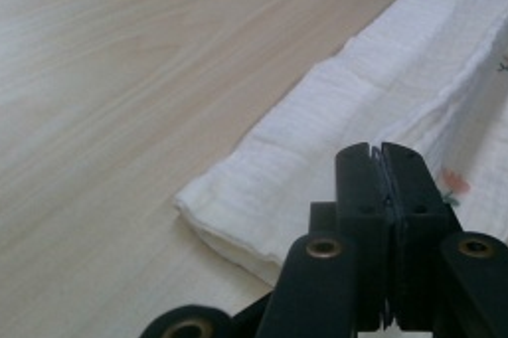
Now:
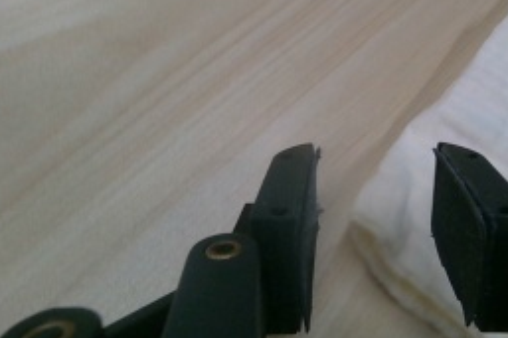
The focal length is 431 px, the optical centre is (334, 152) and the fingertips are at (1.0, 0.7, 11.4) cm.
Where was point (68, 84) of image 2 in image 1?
out of view
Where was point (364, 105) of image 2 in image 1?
[213, 137]
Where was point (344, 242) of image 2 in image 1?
[178, 222]
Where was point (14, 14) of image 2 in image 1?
out of view
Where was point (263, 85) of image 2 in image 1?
[138, 131]
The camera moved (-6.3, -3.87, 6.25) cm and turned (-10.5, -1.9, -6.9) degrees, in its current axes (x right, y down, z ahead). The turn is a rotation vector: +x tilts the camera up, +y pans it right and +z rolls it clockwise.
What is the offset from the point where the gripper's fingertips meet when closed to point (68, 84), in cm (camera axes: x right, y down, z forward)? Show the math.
Same point in image 1: out of view, so can't triangulate
Depth by eye ≈ 13.2 cm
Right of the camera = (x - centre x) × depth / focal length = (68 - 334) × 13.2 / 431 = -8.1 cm
Down from the camera = (y - centre y) × depth / focal length = (84 - 152) × 13.2 / 431 = -2.1 cm
From the fingertips = (right, down, depth) - fingertips = (-8.1, -2.1, 13.2) - (1.0, 0.7, 11.4) = (-9.1, -2.8, 1.8) cm
Would the fingertips close on that exact spot? no
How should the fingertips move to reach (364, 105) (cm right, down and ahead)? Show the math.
Same point in image 1: (213, 137)
Lens distortion: small
With the camera's turn undone = (213, 137) rotated by (10.5, 1.9, 6.9) degrees = (233, 43)
Disparity in x = 233 - 364 = -131 px
Pixels from centre = 233 - 334 = -101 px
Depth = (focal length × move right - pixels from centre × move ahead) / disparity = (431 × (-6.3) - (-101) × 6.25) / (-131) = (-2715.3 - (-631.25)) / (-131) = -2084.05 / (-131) = 15.9 cm
Right of the camera = (x - centre x) × depth / focal length = (364 - 334) × 15.9 / 431 = 1.1 cm
Down from the camera = (y - centre y) × depth / focal length = (105 - 152) × 15.9 / 431 = -1.7 cm
From the fingertips = (right, down, depth) - fingertips = (1.1, -1.7, 15.9) - (1.0, 0.7, 11.4) = (0.1, -2.4, 4.5) cm
Would the fingertips close on that exact spot? no
